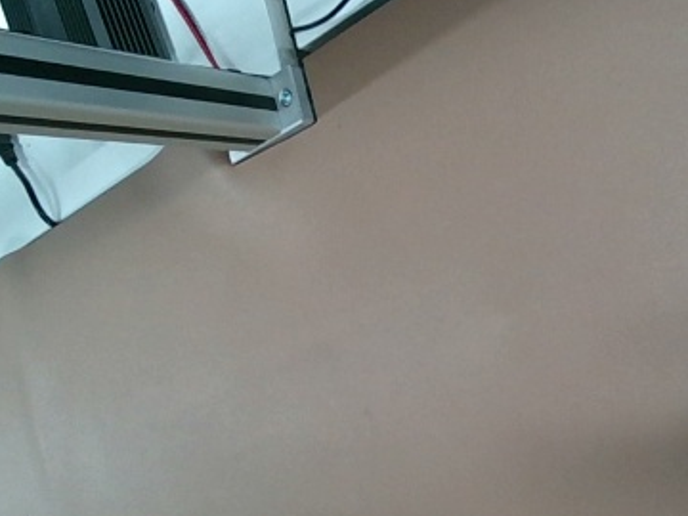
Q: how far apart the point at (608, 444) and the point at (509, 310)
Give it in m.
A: 0.093 meters
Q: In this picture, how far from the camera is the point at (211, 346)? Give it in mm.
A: 639 millimeters
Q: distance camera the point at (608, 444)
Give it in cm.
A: 37.4 centimeters
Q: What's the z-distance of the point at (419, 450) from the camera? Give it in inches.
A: 18.7 inches
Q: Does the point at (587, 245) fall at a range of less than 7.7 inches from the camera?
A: no
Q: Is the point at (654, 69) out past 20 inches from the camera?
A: no
